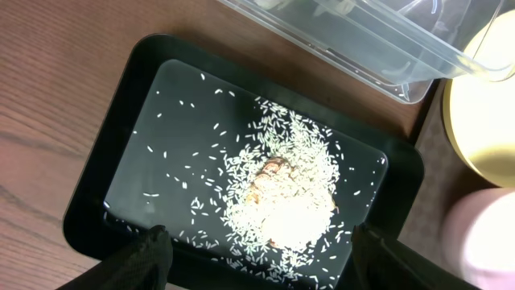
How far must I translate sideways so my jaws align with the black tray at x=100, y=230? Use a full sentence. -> The horizontal offset in the image from the tool tip to the black tray at x=100, y=230 is 14 cm left.
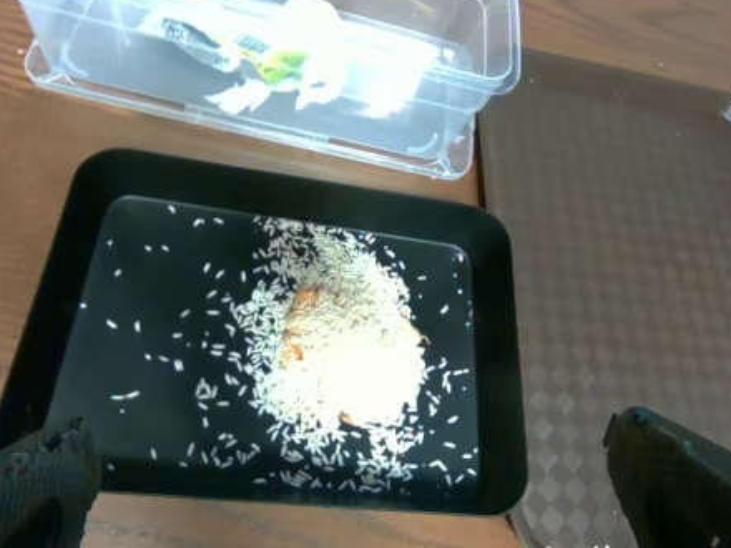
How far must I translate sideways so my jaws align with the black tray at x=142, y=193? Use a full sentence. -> The horizontal offset in the image from the tool tip to the black tray at x=142, y=193 is 13 cm left.
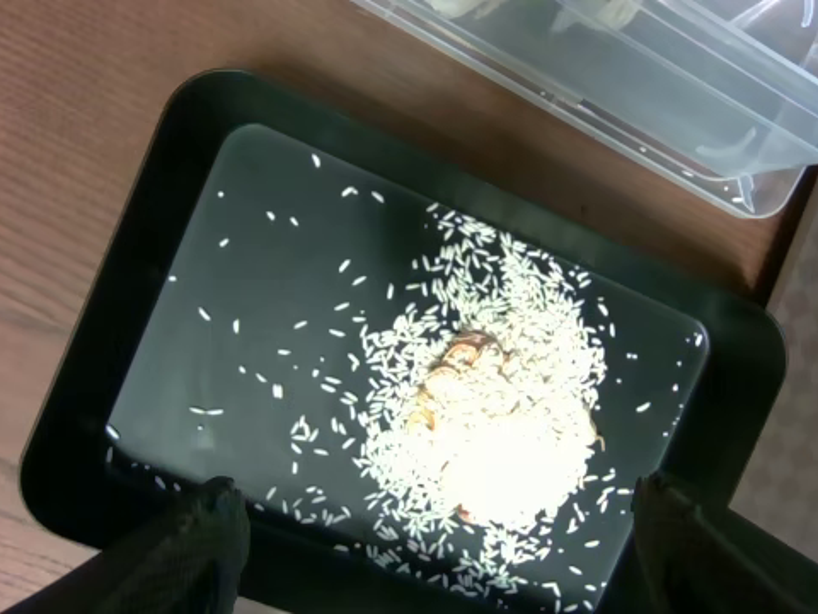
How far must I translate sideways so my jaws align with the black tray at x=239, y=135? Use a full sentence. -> The horizontal offset in the image from the tool tip to the black tray at x=239, y=135 is 8 cm left.
